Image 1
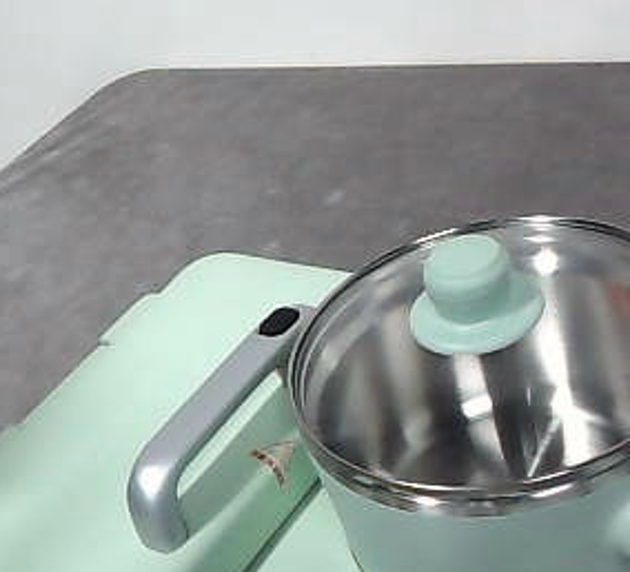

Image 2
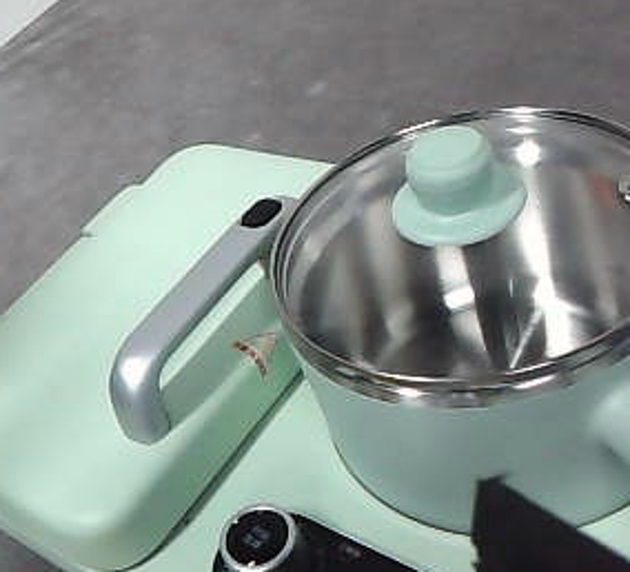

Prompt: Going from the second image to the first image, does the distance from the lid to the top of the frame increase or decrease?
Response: increase

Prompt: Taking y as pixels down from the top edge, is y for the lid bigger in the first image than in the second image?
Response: yes

